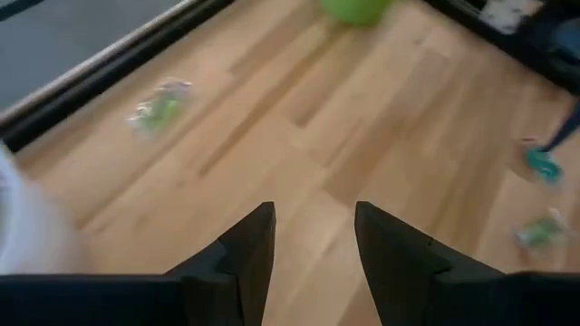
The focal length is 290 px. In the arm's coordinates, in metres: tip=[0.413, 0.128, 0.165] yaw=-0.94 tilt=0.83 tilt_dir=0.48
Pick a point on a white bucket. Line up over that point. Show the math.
White bucket: pixel (41, 244)
Going straight down, the gripper lands at: (272, 274)
Gap right in the picture ≈ -0.153 m
Gap up in the picture ≈ 0.005 m
Picture right, in the arm's axes = (cos(yaw), sin(yaw)) = (cos(-0.94), sin(-0.94)) = (0.590, -0.808)
Picture up, in the arm's axes = (-sin(yaw), cos(yaw)) = (0.808, 0.590)
Move = gap right * picture right + gap up * picture up = -0.153 * (0.590, -0.808) + 0.005 * (0.808, 0.590) = (-0.086, 0.127) m
Goal = tip + move = (0.413, 0.128) + (-0.086, 0.127) = (0.327, 0.255) m
Length of the move = sqrt((-0.086)^2 + 0.127^2) = 0.153 m
Lined up already (within 0.02 m)? 0.153 >= 0.02, so no
